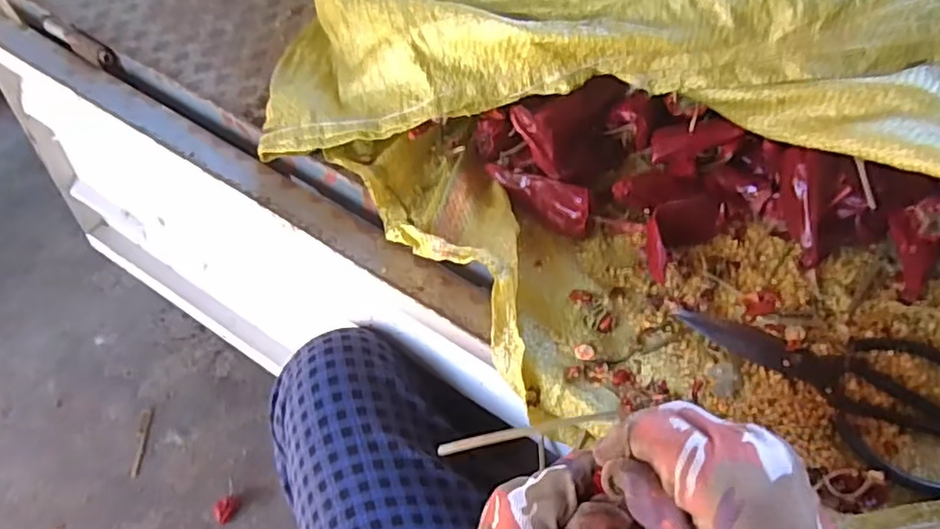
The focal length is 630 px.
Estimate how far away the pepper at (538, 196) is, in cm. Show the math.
Opposite edges: (486, 170), (591, 200)
Physical span ≈ 7.9 cm
Span in pixels = √((591 - 486)² + (200 - 170)²) = 109 px
Depth = focal length × physical span / span in pixels = 630 × 7.9 / 109 = 45.7 cm
